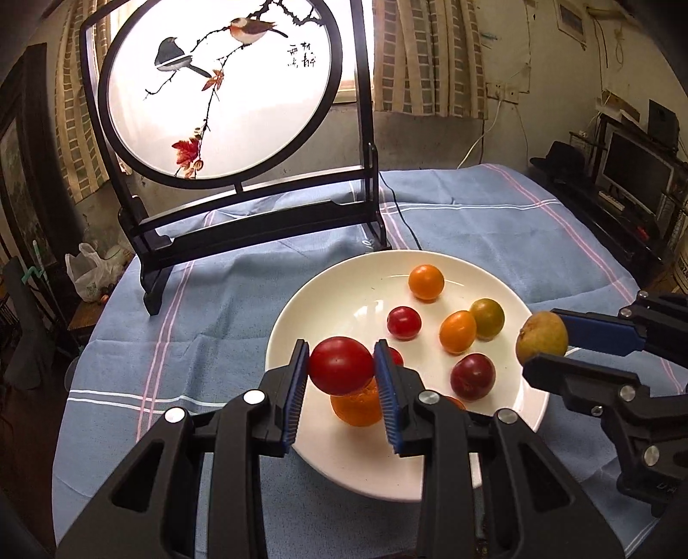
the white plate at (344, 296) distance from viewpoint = 0.281 m.
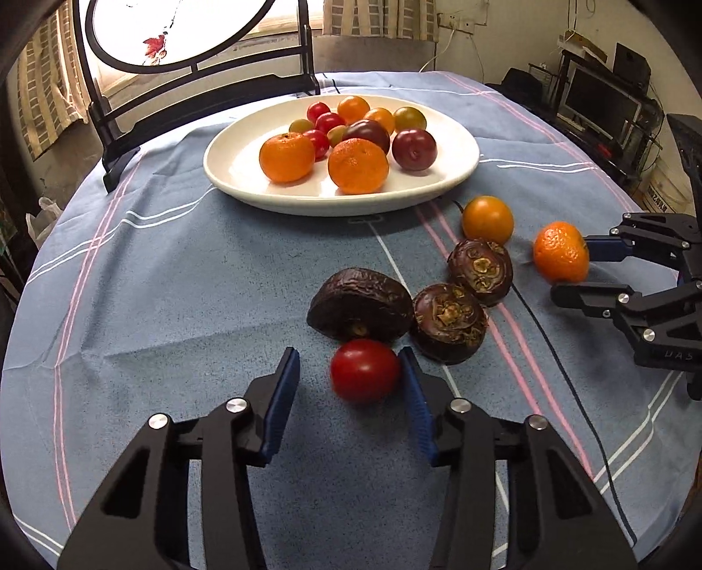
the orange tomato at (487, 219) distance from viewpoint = 0.152 m.
